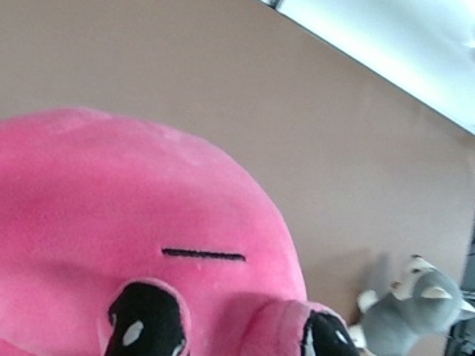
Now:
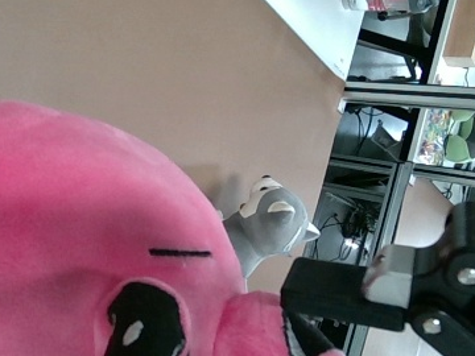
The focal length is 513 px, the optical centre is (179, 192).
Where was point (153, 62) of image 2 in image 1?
[309, 174]
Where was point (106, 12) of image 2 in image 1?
[269, 145]
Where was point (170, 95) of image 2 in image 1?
[324, 198]
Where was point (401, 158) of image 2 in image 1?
out of view
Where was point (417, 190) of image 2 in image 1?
out of view
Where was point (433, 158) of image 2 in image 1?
out of view
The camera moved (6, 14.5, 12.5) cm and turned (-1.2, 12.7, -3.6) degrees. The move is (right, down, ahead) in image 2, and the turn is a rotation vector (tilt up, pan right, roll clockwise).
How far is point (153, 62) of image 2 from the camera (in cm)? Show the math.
Same point in image 1: (309, 174)
Lens distortion: small
Corrected for the turn = (309, 174) rotated by (1.2, -12.7, 3.6) degrees = (194, 168)
Parallax in y = 168 - 62 = 106 px
Pixels from centre = 168 - 192 = -24 px
Depth = (focal length × move down - pixels from centre × move ahead) / parallax = (513 × 14.5 - (-24) × 12.5) / 106 = (7438.5 - (-300)) / 106 = 7738.5 / 106 = 73.0 cm
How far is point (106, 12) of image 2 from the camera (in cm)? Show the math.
Same point in image 1: (269, 145)
Lens distortion: small
Corrected for the turn = (269, 145) rotated by (1.2, -12.7, 3.6) degrees = (158, 137)
Parallax in y = 137 - 12 = 125 px
Pixels from centre = 137 - 192 = -55 px
Depth = (focal length × move down - pixels from centre × move ahead) / parallax = (513 × 14.5 - (-55) × 12.5) / 125 = (7438.5 - (-687.5)) / 125 = 8126 / 125 = 65.0 cm
